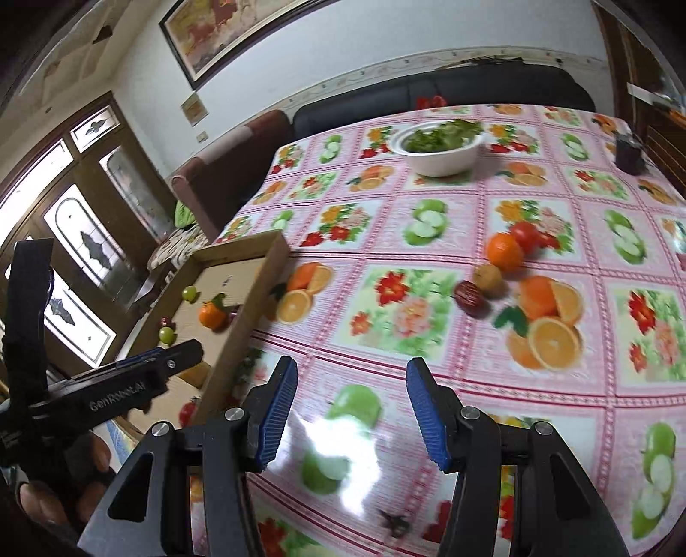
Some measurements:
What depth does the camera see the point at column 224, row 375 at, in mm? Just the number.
218
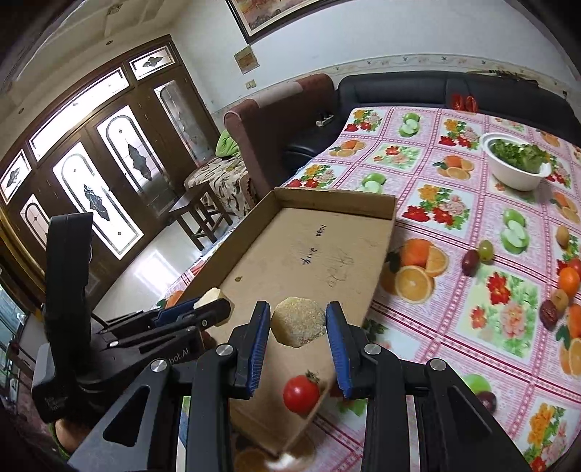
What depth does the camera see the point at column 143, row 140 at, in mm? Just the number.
2121
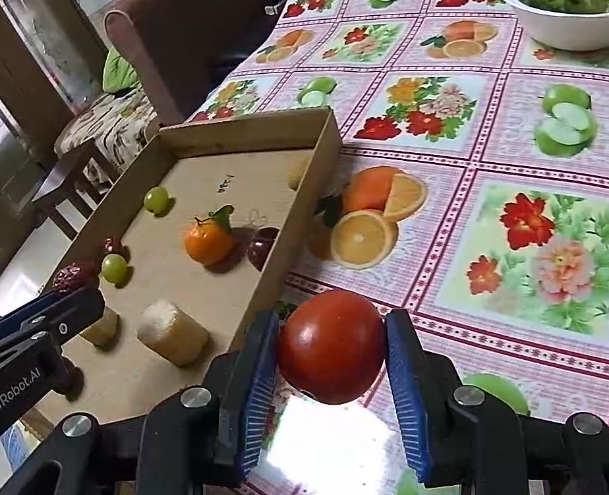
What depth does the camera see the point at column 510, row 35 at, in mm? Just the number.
335
